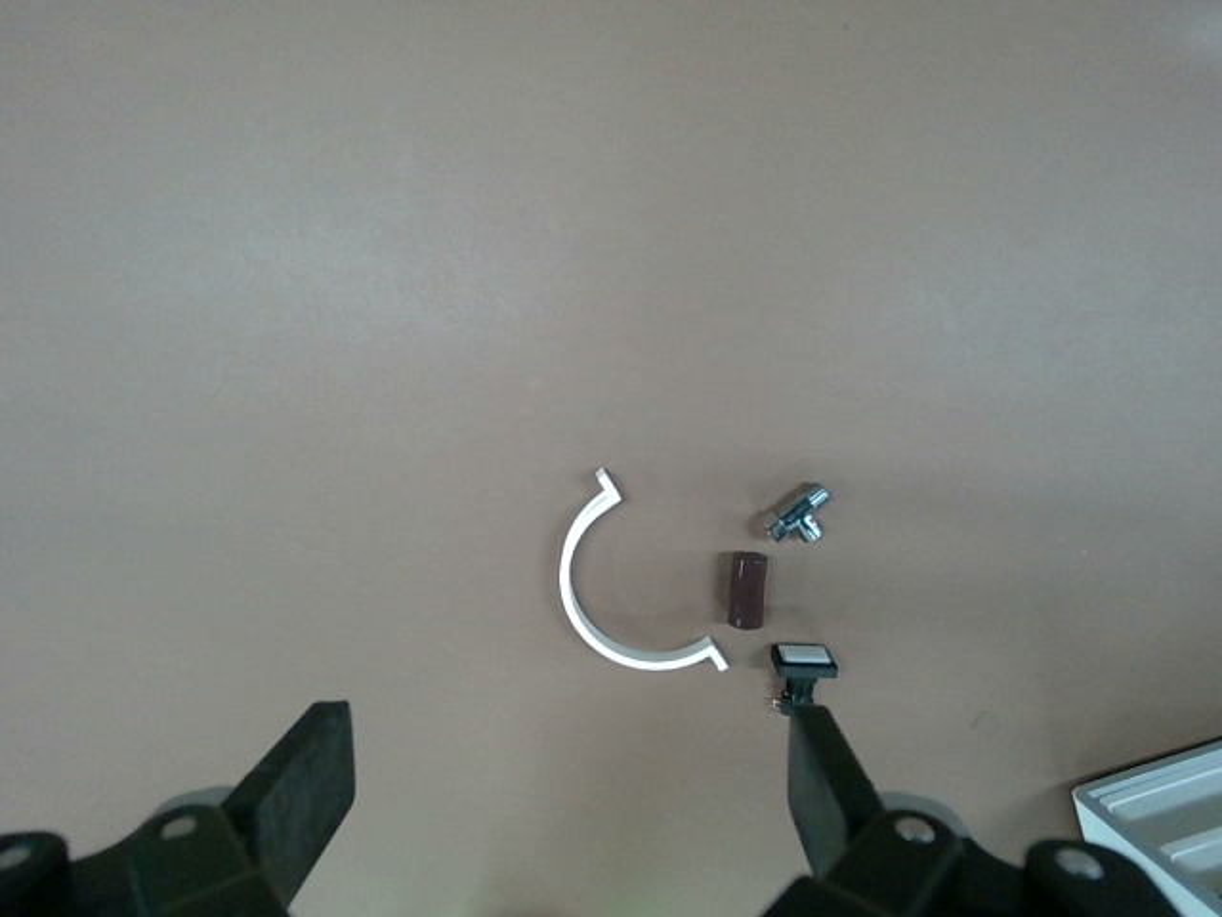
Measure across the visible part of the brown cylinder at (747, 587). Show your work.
True size ≈ 6.5 cm
Endpoints: (745, 629), (749, 553)
Size in pixels = √((749 - 745)² + (629 - 553)²) = 76 px
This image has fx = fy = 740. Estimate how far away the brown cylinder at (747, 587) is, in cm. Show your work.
Distance = focal length · true size / size in pixels = 740 · 6.5 / 76 = 63.3 cm
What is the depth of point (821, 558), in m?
0.640
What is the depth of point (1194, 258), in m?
0.614
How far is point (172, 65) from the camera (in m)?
0.564
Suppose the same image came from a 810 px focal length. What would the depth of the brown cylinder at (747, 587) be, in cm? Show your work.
Distance = focal length · true size / size in pixels = 810 · 6.5 / 76 = 69.3 cm
